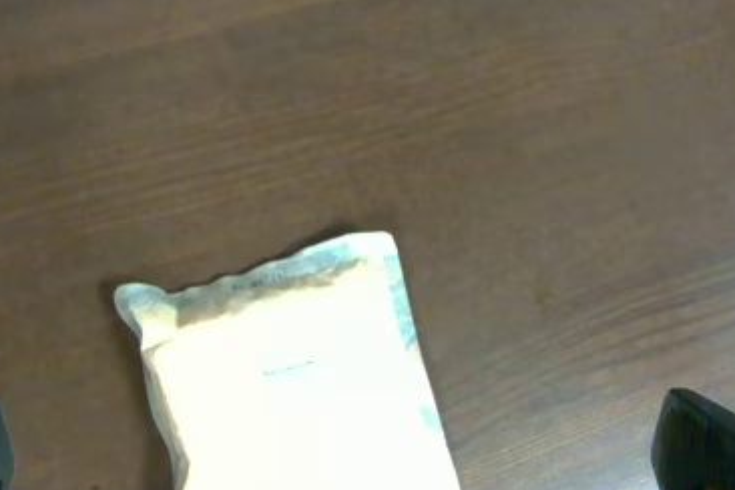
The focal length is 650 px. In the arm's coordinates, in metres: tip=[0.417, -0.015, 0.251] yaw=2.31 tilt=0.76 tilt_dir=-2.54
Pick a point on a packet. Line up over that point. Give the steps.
Packet: at (288, 380)
Where the gripper would land: (269, 406)
Error right in the image ~ 0.009 m
Error up in the image ~ 0.012 m
Image right, in the arm's axes = (cos(yaw), sin(yaw)) = (cos(2.31), sin(2.31)) = (-0.674, 0.739)
Image up, in the arm's axes = (-sin(yaw), cos(yaw)) = (-0.739, -0.674)
Move = error right * image right + error up * image up = 0.009 * (-0.674, 0.739) + 0.012 * (-0.739, -0.674) = (-0.015, -0.001) m
Goal = tip + move = (0.417, -0.015) + (-0.015, -0.001) = (0.402, -0.016) m
Distance to move = sqrt((-0.015)**2 + (-0.001)**2) = 0.015 m
Already lined up (within 0.02 m)? 0.015 < 0.02, so yes
